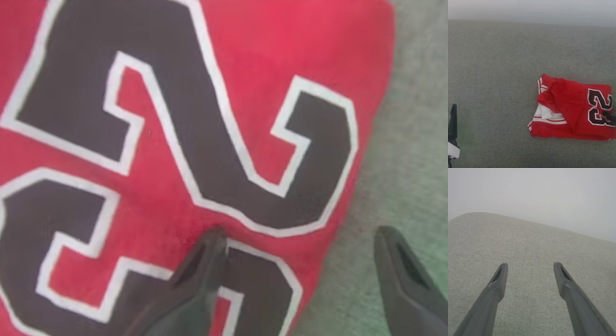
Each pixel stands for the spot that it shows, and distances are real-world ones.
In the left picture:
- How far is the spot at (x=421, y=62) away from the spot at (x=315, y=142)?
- ~1.6 inches
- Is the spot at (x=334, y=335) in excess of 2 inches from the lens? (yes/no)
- Yes
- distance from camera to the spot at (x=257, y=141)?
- Maybe 4.2 inches.
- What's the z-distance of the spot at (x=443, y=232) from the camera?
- The camera is 3.7 inches from the spot at (x=443, y=232).
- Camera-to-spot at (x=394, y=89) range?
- Roughly 4.1 inches from the viewpoint.
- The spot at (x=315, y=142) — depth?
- It's roughly 4.0 inches from the lens.
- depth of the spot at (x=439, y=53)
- Roughly 3.9 inches from the viewpoint.
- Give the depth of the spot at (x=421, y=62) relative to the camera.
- About 4.0 inches.
